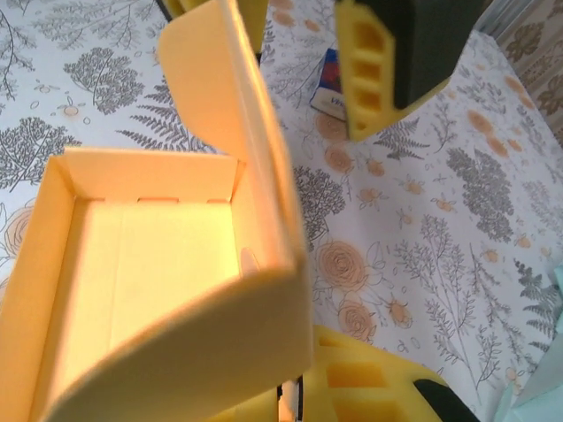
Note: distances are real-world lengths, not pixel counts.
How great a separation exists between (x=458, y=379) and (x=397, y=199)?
15.2 cm

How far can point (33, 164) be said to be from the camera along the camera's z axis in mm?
220

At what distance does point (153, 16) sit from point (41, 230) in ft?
0.857

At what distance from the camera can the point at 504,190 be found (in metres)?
0.386

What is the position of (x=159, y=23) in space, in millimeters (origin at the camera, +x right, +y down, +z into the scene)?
(-118, -182, 334)

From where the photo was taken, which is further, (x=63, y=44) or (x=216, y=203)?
(x=63, y=44)

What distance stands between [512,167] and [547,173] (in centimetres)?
6.4

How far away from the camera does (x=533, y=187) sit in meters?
0.410

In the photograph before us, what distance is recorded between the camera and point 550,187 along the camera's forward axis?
1.392 ft

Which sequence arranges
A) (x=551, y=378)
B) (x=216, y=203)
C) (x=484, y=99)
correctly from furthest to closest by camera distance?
(x=484, y=99) > (x=551, y=378) > (x=216, y=203)

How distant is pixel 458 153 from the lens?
0.393 m

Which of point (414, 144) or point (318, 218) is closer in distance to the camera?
point (318, 218)

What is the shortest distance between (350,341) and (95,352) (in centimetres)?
15.1

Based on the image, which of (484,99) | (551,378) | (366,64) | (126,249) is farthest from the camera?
(484,99)

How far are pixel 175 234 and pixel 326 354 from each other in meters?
0.167

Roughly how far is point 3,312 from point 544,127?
0.650m

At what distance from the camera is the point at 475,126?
0.441m

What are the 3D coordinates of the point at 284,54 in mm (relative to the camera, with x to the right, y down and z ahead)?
(3, -172, 378)

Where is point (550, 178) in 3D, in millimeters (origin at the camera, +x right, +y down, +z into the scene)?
(345, -42, 436)

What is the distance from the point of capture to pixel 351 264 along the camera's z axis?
0.862 ft

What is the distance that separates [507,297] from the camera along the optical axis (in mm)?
300

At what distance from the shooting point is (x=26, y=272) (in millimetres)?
156

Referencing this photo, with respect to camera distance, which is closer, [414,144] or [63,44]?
[63,44]
